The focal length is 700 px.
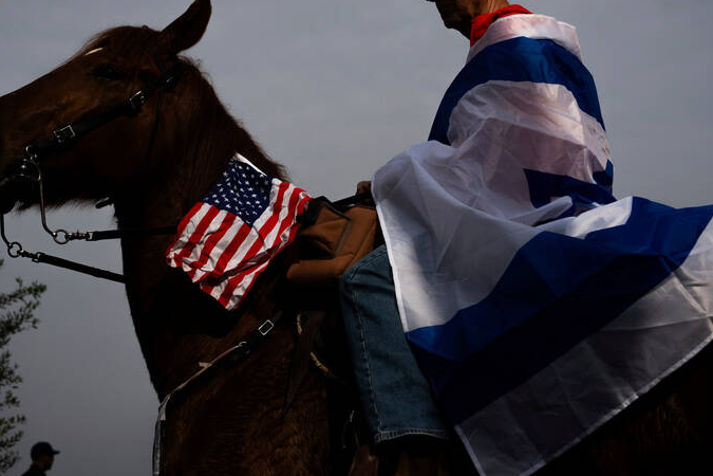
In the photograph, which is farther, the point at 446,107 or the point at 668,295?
the point at 446,107

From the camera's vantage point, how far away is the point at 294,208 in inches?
125

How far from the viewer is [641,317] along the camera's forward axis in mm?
2338

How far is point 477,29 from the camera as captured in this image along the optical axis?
346 centimetres

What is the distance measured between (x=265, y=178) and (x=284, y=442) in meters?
1.18

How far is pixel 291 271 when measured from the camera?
2.94 metres

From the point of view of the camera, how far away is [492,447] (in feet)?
7.99

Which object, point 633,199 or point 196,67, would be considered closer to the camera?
point 633,199

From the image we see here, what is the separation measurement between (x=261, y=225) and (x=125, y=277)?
774mm

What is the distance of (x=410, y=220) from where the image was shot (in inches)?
112

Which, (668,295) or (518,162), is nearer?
(668,295)

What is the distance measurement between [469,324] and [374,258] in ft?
1.61

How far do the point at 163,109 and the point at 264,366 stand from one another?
1.30 metres

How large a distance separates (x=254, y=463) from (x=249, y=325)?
631mm

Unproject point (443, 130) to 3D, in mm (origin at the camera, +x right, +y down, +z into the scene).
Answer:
(406, -505, 3313)

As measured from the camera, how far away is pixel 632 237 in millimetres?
2423

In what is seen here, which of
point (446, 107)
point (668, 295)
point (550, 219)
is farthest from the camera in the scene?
point (446, 107)

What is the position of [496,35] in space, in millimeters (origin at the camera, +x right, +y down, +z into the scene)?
(640, -924, 3213)

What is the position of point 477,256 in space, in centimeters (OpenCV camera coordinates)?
(44, 7, 257)

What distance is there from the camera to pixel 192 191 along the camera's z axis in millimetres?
3323

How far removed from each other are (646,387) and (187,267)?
186 centimetres

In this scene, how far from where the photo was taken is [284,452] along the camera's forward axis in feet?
8.96

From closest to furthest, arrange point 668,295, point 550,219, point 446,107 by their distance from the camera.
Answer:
1. point 668,295
2. point 550,219
3. point 446,107
